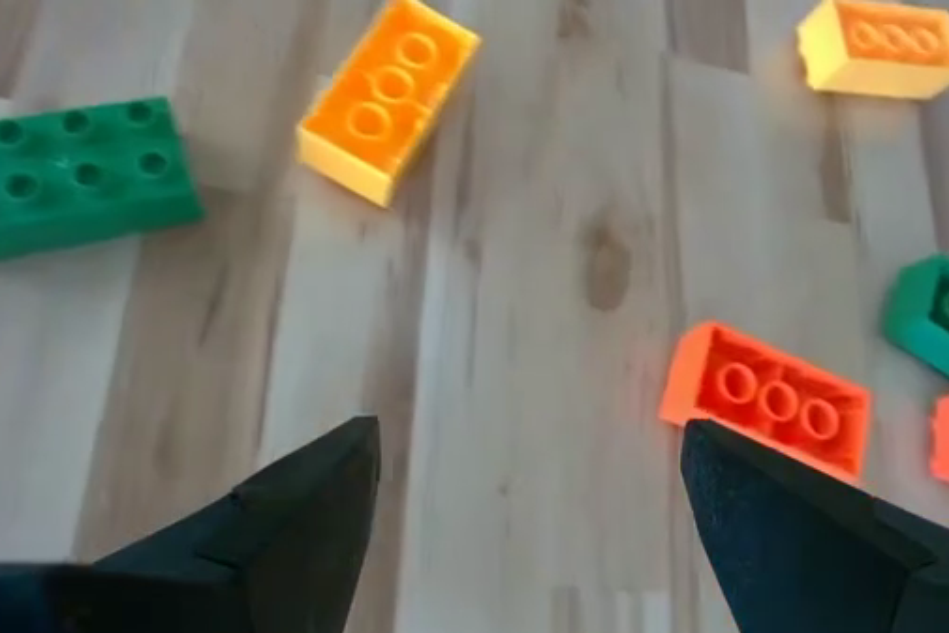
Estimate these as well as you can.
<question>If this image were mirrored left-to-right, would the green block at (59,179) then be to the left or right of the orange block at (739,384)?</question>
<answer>right</answer>
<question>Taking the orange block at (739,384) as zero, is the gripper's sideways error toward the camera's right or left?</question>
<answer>left</answer>
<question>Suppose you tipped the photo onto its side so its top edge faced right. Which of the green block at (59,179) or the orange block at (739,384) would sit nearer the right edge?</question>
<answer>the green block</answer>
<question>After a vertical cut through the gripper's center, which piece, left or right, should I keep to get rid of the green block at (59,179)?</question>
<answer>right</answer>
